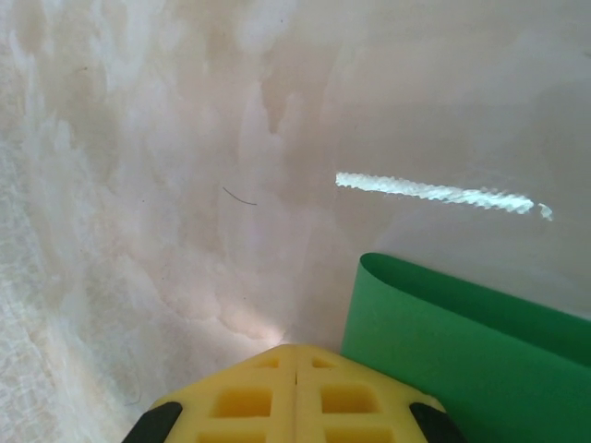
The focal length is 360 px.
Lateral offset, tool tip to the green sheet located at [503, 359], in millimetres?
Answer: right 38
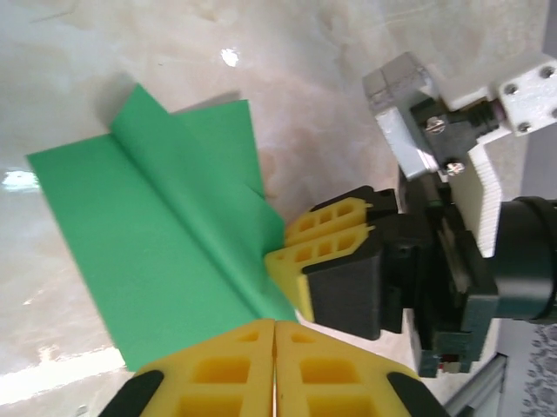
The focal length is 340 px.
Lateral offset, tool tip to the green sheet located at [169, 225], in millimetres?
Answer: left 48
